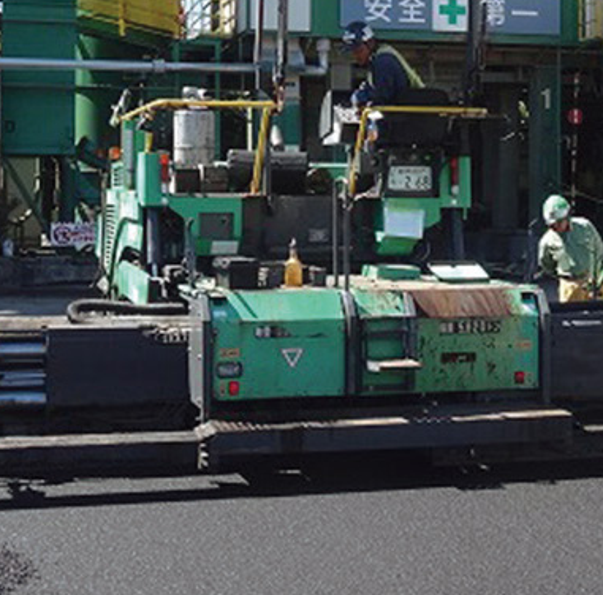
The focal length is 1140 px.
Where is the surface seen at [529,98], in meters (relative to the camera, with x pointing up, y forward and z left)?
(3.75, 21.52, -4.30)

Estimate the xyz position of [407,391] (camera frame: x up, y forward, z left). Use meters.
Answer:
(-0.50, 6.26, -0.57)

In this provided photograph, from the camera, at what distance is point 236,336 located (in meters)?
5.90

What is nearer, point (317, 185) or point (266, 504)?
point (266, 504)

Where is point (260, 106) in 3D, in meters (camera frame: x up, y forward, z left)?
(1.21, 7.21, 0.26)

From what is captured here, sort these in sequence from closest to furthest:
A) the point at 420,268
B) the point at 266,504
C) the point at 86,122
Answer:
the point at 266,504 → the point at 420,268 → the point at 86,122

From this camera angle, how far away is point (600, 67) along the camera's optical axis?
71.7ft

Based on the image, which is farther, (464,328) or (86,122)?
(86,122)

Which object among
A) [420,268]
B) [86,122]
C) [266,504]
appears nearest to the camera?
[266,504]

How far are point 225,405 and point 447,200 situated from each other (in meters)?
2.03

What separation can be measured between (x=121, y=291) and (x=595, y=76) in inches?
612

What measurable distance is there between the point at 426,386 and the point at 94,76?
15.3 metres

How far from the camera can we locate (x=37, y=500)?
5.83m

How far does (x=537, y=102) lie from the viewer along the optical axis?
21109mm

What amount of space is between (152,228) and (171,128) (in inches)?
39.6

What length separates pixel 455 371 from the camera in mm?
6306

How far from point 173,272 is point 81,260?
1110cm

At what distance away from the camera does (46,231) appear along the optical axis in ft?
64.8

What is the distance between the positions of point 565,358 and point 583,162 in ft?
58.4

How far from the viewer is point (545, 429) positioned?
20.2 feet

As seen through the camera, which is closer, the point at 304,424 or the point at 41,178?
the point at 304,424

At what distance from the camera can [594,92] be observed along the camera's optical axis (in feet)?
74.2

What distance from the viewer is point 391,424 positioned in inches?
235
